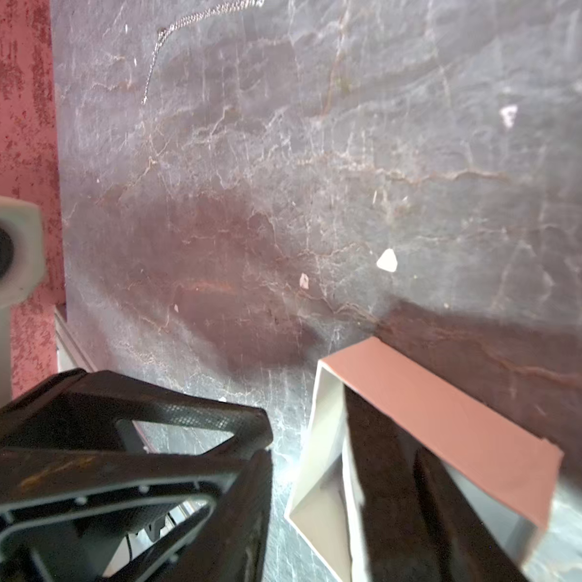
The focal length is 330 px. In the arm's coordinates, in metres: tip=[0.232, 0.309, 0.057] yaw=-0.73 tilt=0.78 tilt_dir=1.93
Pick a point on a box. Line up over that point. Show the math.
Box: at (431, 403)
Going straight down, the gripper lands at: (416, 410)
Error right in the image: about 0.013 m
Error up in the image: about 0.013 m
Image right, in the arm's axes = (cos(yaw), sin(yaw)) = (cos(-0.73), sin(-0.73)) = (0.745, -0.667)
Image up, in the arm's axes = (-sin(yaw), cos(yaw)) = (0.667, 0.745)
Move = error right * image right + error up * image up = 0.013 * (0.745, -0.667) + 0.013 * (0.667, 0.745) = (0.018, 0.001) m
Target = tip + move = (0.232, 0.309) + (0.018, 0.001) = (0.250, 0.310) m
Length of the move = sqrt(0.018^2 + 0.001^2) = 0.018 m
Lined up before the move (within 0.02 m)? 0.018 < 0.02, so yes
